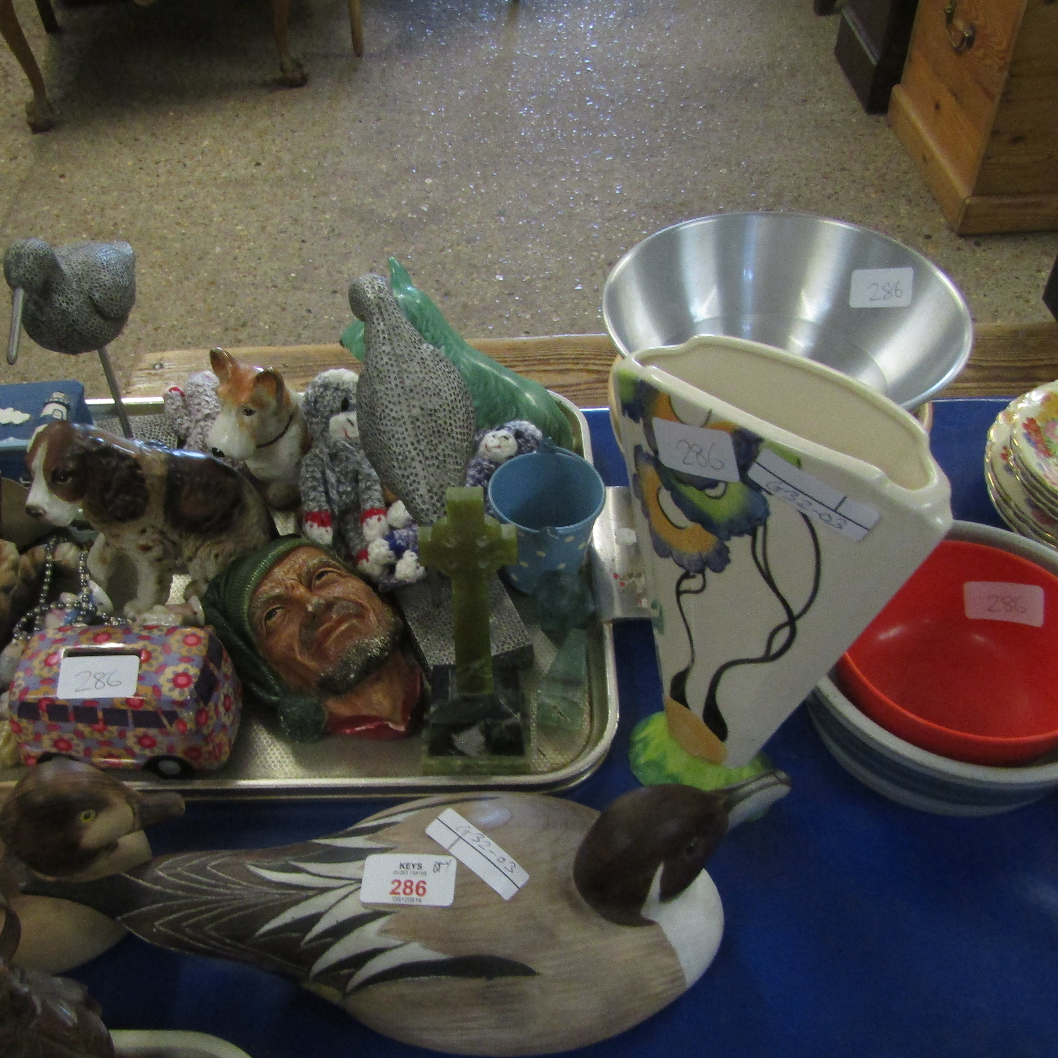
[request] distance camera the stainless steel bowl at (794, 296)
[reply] about 850 mm
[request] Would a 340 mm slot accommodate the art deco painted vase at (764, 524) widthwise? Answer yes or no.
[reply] yes
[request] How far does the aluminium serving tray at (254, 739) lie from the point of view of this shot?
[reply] about 680 mm
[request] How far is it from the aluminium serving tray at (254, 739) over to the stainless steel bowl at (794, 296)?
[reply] about 494 mm
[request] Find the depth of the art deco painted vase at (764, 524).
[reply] about 494 mm
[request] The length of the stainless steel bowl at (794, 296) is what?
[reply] about 250 mm
